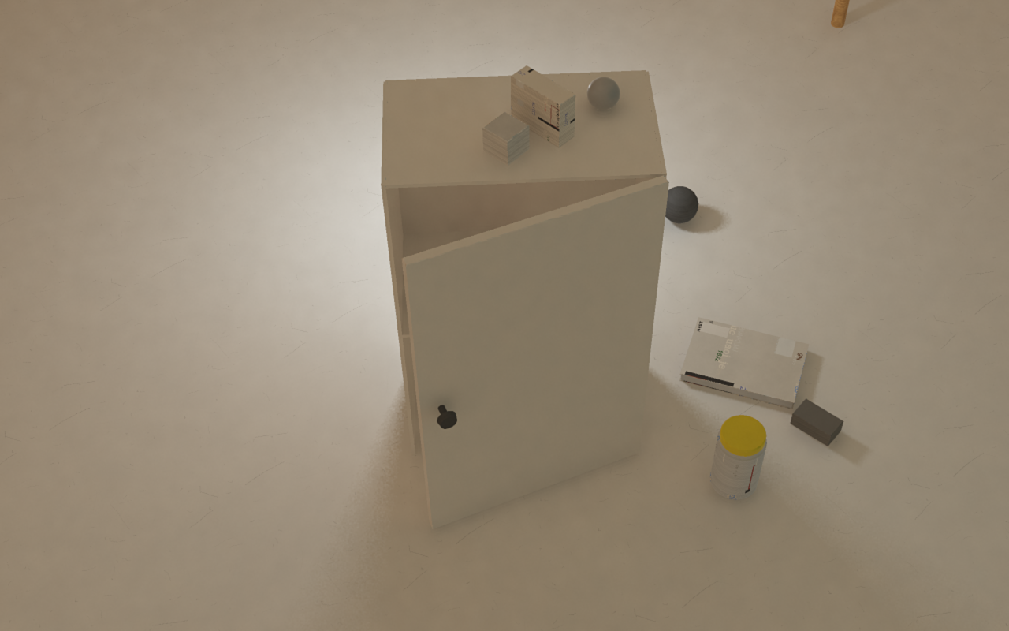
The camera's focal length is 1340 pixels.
Taking 1 m as the threshold, is the ball near [681, 204] beyond it from the camera? Yes or no?

yes

Determine the additional camera distance of the jar near [738, 457] over the box near [543, 106]. Answer in metres. Digits only.

0.29

am i right that the block near [817, 422] is further from camera than the spot at pixel [434, 296]
Yes or no?

yes

Tell me if the spot at pixel [452, 342] is nearer to the camera than 2.3 m. Yes or no?

yes

Hey, which is nearer the camera, the spot at pixel [579, 10] or the spot at pixel [657, 482]?

spot at pixel [657, 482]

Estimate depth: the spot at pixel [744, 325]. Answer in metres. Digits only.

2.26

So how far is the jar near [738, 457] from the ball near [681, 204], in metres? Digits only.

0.58

